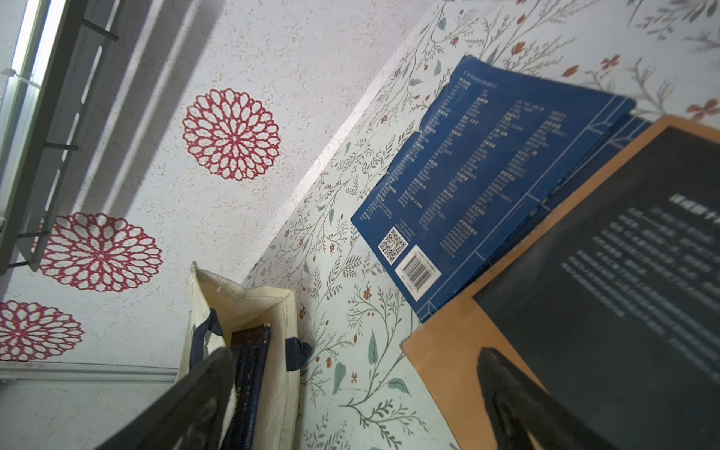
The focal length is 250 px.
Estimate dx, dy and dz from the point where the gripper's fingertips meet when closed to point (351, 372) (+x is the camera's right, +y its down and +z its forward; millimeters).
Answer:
(-7, 116, 200)

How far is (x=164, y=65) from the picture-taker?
1.320 feet

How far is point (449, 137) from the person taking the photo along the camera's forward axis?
0.746ft

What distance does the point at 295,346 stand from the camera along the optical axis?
0.347 meters

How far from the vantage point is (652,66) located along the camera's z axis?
7.51 inches

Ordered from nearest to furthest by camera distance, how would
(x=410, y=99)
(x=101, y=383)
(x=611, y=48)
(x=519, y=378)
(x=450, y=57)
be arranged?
(x=519, y=378) → (x=611, y=48) → (x=450, y=57) → (x=410, y=99) → (x=101, y=383)

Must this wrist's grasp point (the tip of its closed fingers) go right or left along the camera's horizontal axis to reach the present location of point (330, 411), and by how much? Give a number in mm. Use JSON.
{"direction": "left", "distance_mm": 32}

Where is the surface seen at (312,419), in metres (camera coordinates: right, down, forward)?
(-0.056, 0.231, 0.313)

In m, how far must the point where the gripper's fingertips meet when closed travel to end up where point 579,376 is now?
0.127

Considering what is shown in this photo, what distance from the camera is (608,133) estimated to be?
0.503 feet

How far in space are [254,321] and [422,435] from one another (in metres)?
0.317

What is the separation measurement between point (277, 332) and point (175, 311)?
472mm

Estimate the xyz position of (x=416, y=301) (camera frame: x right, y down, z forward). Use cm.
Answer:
(4.8, 6.1, 20.3)

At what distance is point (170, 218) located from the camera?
54.4cm

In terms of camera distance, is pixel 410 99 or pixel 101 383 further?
pixel 101 383

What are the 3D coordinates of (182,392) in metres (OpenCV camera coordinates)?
(-0.049, 0.045, 0.071)

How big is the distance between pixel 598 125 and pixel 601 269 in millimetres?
82

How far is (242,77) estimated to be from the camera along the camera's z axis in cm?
44.8

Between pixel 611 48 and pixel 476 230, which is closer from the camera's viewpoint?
pixel 476 230

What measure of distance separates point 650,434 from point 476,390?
7.4cm

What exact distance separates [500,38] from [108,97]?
0.582 m

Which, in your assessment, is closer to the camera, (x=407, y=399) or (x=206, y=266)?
(x=407, y=399)

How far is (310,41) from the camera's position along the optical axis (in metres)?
0.450

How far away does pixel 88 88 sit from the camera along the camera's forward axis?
0.311 m

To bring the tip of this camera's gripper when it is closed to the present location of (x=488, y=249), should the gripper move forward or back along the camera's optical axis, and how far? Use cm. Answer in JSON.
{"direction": "forward", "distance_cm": 8.2}

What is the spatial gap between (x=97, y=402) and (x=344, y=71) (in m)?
1.000

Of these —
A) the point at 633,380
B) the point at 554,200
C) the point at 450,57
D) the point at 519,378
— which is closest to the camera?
the point at 519,378
